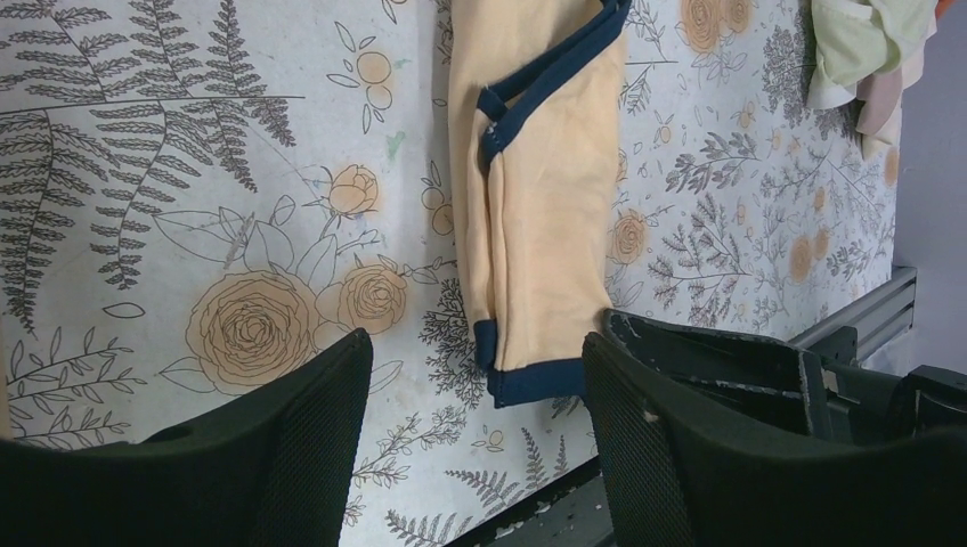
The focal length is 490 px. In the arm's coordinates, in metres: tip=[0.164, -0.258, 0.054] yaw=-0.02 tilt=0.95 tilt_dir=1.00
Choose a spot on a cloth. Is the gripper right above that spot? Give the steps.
Cloth: at (535, 143)
Spot straight below the gripper: (403, 316)
Error right in the picture ~ 0.045 m
Error up in the picture ~ 0.066 m
Picture right, in the arm's axes = (cos(yaw), sin(yaw)) = (cos(-0.02), sin(-0.02)) = (1.000, -0.020)
Picture up, in the arm's axes = (-sin(yaw), cos(yaw)) = (0.020, 1.000)
Move = error right * picture right + error up * picture up = 0.045 * (1.000, -0.020) + 0.066 * (0.020, 1.000) = (0.046, 0.065) m
Goal = tip + move = (0.164, -0.258) + (0.046, 0.065) = (0.210, -0.193) m
Distance to move = sqrt(0.046**2 + 0.065**2) = 0.080 m
Lined up (within 0.02 m)? 0.080 >= 0.02, so no
